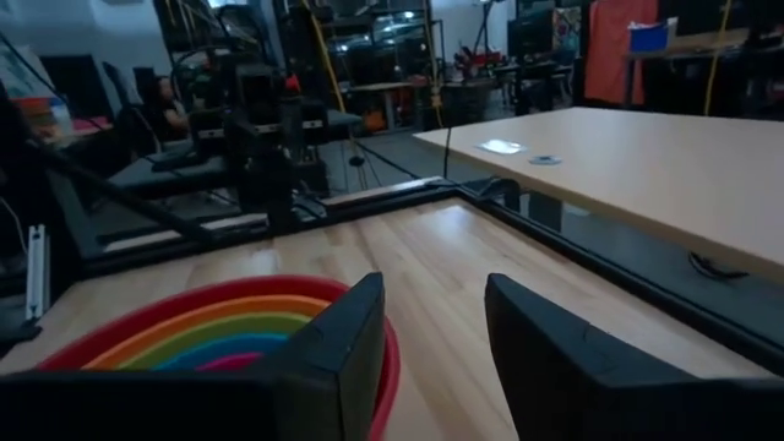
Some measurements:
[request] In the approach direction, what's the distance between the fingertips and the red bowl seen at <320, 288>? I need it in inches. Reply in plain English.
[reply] In the pointing direction, the distance still to close between the jaws and the red bowl seen at <320, 288> is 8.1 inches.
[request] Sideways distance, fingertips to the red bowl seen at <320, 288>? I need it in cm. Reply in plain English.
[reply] To line the gripper up with the red bowl seen at <320, 288>, it needs to move 7.3 centimeters left.
